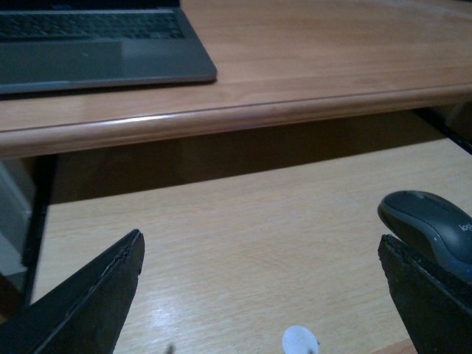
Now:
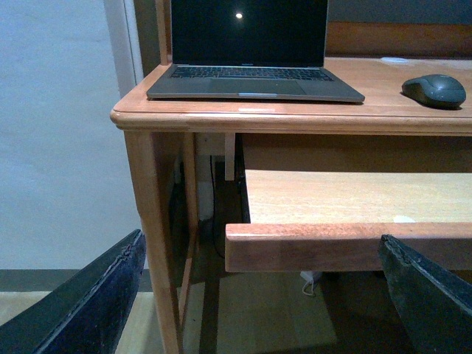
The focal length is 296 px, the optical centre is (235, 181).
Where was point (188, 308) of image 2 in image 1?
hidden
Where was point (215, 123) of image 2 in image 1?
out of view
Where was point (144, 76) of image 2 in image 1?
out of view
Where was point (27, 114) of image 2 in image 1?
out of view
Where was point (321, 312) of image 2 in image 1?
hidden
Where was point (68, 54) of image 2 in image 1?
out of view
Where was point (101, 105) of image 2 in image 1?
out of view
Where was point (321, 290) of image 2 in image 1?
hidden
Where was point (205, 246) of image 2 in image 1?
hidden
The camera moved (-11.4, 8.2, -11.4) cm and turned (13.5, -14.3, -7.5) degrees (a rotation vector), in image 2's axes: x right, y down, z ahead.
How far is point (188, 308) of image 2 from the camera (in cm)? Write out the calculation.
Match in image 1: hidden, so can't triangulate
Estimated depth ≈ 91.7 cm
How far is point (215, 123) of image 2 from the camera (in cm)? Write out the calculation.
Match in image 1: out of view, so can't triangulate
Estimated depth ≈ 35.4 cm
